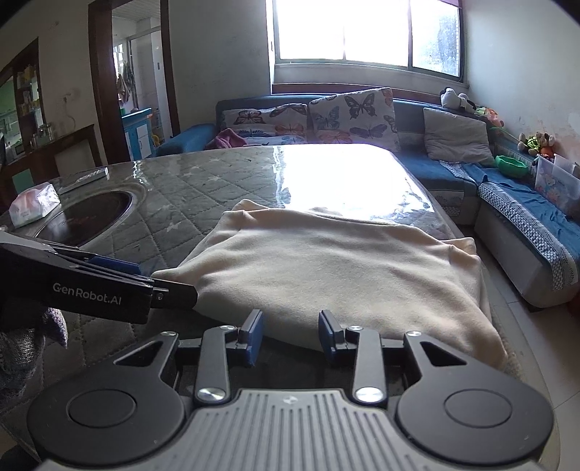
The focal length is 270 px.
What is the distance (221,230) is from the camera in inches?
11.00

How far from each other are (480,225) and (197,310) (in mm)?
1663

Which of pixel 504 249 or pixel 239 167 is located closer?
pixel 239 167

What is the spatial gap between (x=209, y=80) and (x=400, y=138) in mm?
1499

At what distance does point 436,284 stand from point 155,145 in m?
4.24

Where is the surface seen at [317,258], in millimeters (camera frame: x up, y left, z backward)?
(-7, -23, -236)

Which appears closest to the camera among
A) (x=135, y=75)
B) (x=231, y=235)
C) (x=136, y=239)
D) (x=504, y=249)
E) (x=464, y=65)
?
(x=231, y=235)

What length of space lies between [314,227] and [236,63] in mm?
1972

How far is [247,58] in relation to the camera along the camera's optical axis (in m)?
1.60

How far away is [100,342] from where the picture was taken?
17.7 cm

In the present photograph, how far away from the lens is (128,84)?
2.81m

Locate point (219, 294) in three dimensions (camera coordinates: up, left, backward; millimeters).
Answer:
(-32, 54, -197)

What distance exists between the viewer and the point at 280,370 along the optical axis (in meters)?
0.17

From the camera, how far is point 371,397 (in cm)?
5.5

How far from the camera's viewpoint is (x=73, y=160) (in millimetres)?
1914

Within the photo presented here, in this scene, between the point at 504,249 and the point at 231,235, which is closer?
the point at 231,235

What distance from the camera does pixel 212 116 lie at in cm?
183.9

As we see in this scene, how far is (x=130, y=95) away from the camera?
9.616 ft

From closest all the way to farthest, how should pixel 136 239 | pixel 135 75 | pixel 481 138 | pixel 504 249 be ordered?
pixel 136 239 < pixel 504 249 < pixel 481 138 < pixel 135 75

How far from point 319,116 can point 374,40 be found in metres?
1.42

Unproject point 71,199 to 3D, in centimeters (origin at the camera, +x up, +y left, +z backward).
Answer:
(12.0, 50.7, -46.0)

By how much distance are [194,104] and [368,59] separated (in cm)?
175.3

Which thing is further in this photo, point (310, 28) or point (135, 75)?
point (135, 75)
